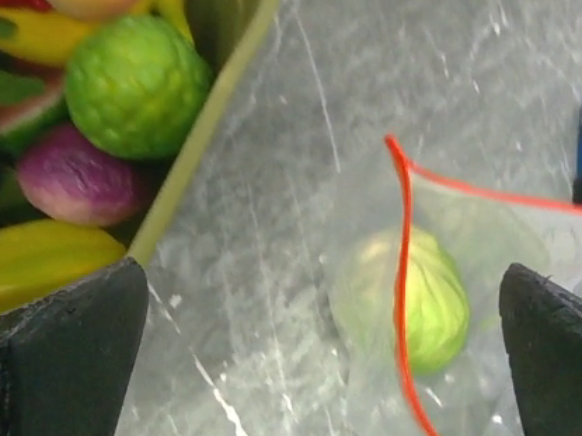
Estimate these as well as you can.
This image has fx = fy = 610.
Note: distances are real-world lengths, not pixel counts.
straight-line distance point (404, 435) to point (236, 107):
27.5 cm.
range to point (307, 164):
47.5 cm.
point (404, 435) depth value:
43.6 cm.
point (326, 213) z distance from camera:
46.8 cm.
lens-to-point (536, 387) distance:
11.6 cm.
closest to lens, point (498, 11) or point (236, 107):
Point (236, 107).
